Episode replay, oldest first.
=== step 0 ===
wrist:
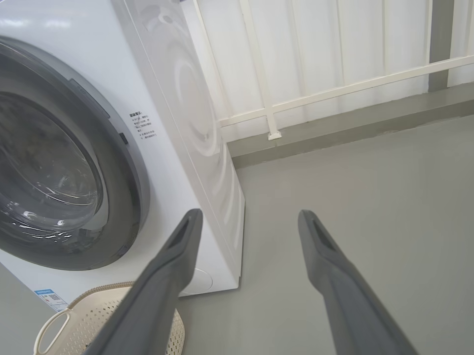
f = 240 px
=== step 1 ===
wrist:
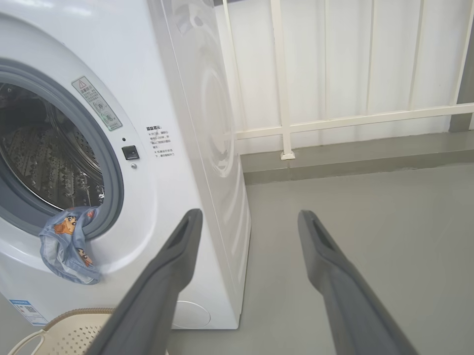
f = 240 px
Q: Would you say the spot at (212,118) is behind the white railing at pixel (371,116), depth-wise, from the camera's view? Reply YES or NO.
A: NO.
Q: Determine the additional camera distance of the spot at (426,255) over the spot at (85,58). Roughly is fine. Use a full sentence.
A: The distance from the camera to the spot at (426,255) exceeds that to the spot at (85,58) by 0.3 meters.
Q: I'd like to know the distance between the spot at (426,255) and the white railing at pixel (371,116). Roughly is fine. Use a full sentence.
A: The actual distance between the spot at (426,255) and the white railing at pixel (371,116) is close to 0.8 meters.
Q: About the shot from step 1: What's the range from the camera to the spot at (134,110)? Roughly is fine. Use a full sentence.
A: Measured from the camera, the spot at (134,110) is 0.3 meters away.
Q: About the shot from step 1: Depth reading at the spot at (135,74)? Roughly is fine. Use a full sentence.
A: The camera is separated from the spot at (135,74) by 0.3 meters.
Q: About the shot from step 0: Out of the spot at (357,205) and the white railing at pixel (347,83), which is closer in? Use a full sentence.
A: When the spot at (357,205) and the white railing at pixel (347,83) are compared by distance to the camera, the closer is the spot at (357,205).
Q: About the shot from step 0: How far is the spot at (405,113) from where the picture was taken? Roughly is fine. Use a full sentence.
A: Measured from the camera, the spot at (405,113) is 1.2 meters away.
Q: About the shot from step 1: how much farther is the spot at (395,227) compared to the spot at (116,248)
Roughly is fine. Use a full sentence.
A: Subtracting the depth of the spot at (116,248) from that of the spot at (395,227) gives 0.3 meters.
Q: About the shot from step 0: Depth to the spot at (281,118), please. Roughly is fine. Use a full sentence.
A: In camera coordinates, the spot at (281,118) has a depth of 1.5 meters.
